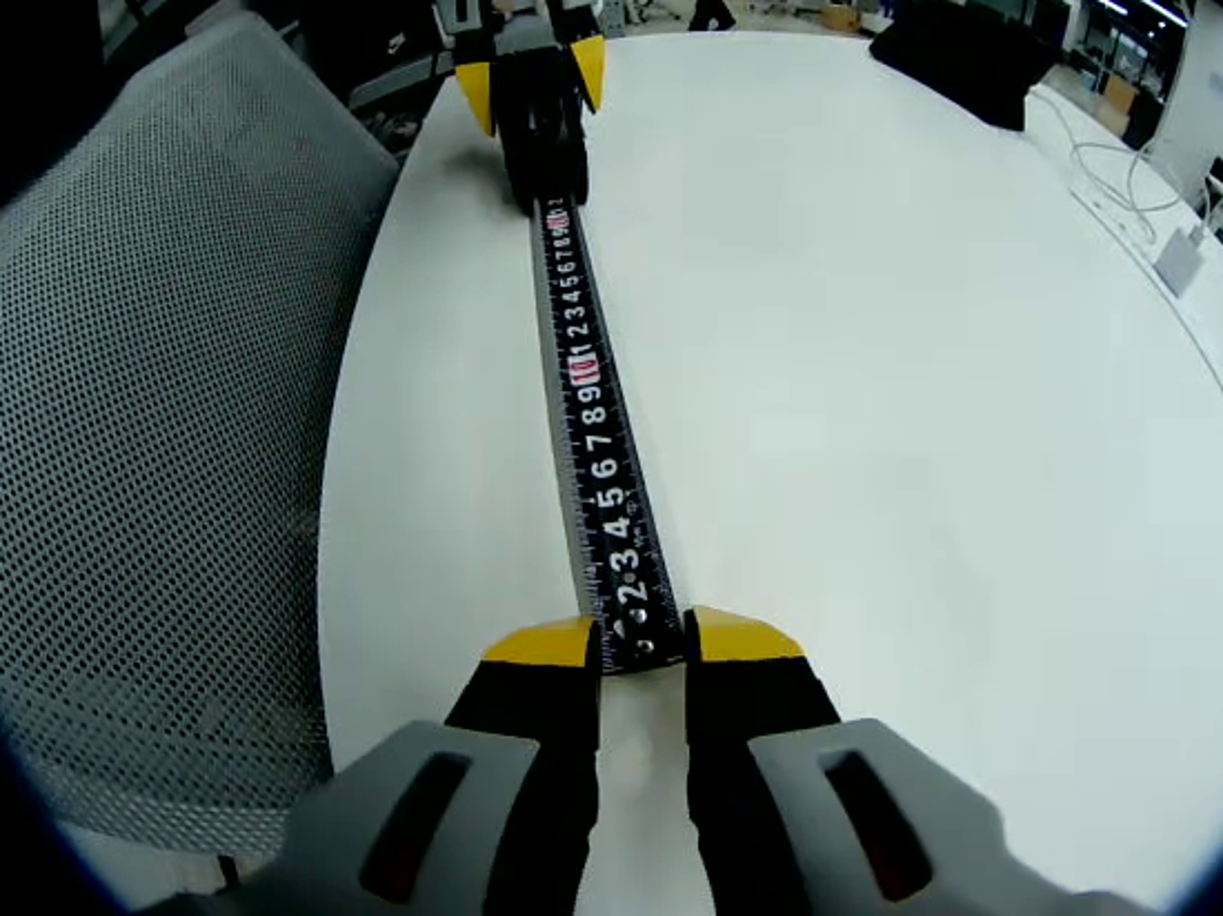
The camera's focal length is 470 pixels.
(1) The black tape measure — how wide is it in reality, in centimetres?
Solution: 2.6 cm
(2) Say the depth of the black tape measure. Report lengths in centimetres.
Solution: 12.6 cm
